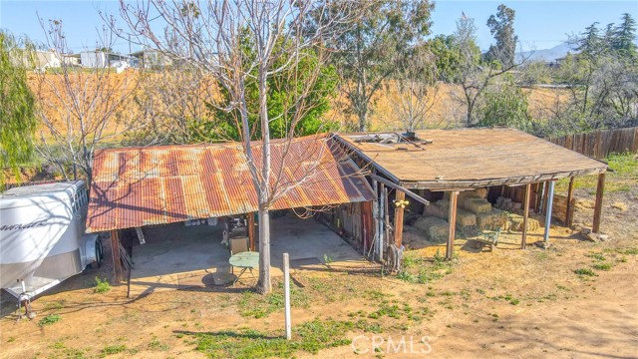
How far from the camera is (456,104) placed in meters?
40.6

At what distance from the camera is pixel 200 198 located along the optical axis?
13.8 m

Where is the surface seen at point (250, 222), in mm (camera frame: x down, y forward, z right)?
(1375, 13898, -2165)

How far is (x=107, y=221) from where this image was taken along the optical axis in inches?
491

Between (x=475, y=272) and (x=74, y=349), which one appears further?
(x=475, y=272)

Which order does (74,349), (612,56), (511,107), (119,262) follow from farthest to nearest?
1. (612,56)
2. (511,107)
3. (119,262)
4. (74,349)

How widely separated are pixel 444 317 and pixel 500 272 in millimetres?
3577

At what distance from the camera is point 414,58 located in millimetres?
31047

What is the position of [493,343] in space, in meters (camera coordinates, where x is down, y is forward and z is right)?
(3.58, 9.56, 3.82)

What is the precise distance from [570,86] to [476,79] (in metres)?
8.43

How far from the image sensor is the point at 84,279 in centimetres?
1355

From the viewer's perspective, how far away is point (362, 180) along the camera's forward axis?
1491 centimetres

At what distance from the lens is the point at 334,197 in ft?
46.3

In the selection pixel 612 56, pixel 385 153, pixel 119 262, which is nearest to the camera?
pixel 119 262

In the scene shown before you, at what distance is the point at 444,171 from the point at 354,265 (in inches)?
167

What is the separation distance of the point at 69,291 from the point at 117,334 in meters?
3.53

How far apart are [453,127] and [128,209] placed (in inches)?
1141

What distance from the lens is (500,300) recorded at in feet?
38.1

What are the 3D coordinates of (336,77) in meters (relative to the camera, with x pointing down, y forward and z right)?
(-5.42, 23.27, 0.93)

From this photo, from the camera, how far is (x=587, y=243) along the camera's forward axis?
15.4 metres

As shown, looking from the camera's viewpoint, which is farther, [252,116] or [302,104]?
[252,116]

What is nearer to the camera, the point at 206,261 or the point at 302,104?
the point at 302,104

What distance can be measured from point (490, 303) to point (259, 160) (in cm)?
869
